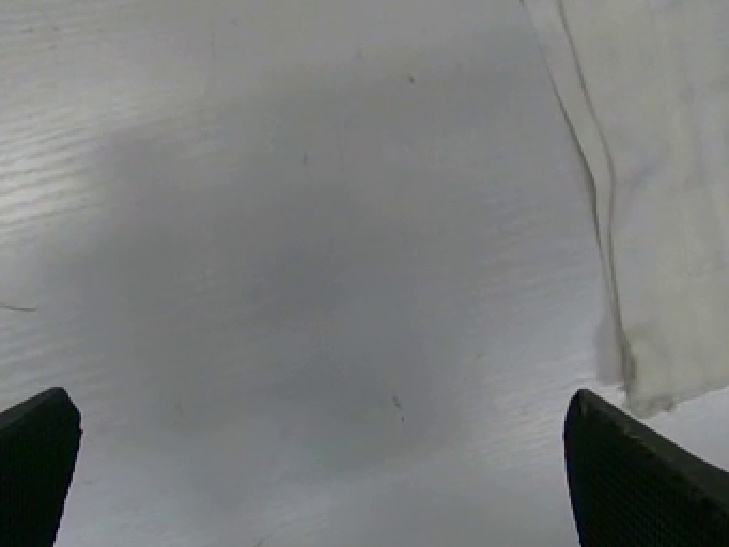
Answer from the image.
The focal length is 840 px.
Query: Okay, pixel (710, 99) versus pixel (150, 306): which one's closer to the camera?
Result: Pixel (150, 306).
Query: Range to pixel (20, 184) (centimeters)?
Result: 28.5cm.
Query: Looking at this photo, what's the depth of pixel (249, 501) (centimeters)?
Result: 31.8cm.
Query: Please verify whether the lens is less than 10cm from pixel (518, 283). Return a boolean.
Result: False
